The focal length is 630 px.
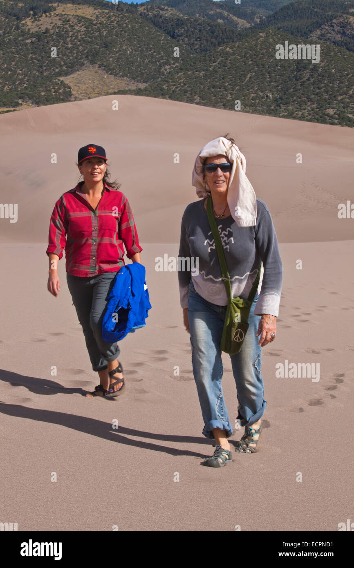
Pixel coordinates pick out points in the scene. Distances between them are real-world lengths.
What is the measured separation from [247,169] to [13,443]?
75.4 feet

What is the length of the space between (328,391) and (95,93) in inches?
2983

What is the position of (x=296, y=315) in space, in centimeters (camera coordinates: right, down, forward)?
(143, 38, 754)

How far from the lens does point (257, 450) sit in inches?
150

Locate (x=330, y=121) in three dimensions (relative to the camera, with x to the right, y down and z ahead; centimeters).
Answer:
(1372, -1452, 5659)

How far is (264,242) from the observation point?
3.49 metres

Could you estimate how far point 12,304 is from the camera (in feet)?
25.4

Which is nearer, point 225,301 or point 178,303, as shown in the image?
point 225,301

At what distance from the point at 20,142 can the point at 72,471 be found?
108ft

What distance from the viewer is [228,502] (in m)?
3.14

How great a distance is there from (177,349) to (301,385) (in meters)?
1.43

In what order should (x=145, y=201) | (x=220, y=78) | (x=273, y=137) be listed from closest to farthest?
(x=145, y=201)
(x=273, y=137)
(x=220, y=78)

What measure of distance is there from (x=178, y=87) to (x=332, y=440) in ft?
227

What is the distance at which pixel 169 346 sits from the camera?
6191 millimetres

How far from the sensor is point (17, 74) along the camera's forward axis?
75.9 metres

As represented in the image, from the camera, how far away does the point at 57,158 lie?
27.4 meters

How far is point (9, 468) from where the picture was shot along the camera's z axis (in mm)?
3445

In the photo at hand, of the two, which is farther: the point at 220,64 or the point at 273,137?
the point at 220,64

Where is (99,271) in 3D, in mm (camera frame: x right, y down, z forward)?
(-558, -90, 4574)

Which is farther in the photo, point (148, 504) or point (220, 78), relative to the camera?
point (220, 78)

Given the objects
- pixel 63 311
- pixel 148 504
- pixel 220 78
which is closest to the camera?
pixel 148 504

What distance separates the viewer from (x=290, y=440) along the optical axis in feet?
13.0

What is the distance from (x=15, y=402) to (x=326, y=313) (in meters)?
4.30
